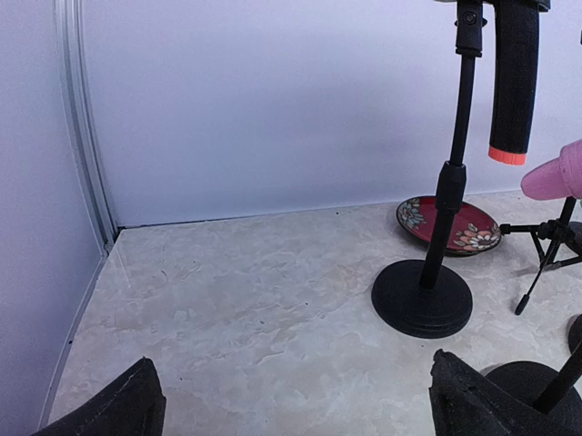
How far apart sideways are the gripper tips and the red floral plate at pixel [476, 233], and in what direction?
Right 10 inches.
If the end effector travels 6.4 inches straight along where it's pointed, does it stop short of the red floral plate at pixel [476, 233]? Reply YES or NO.
YES.
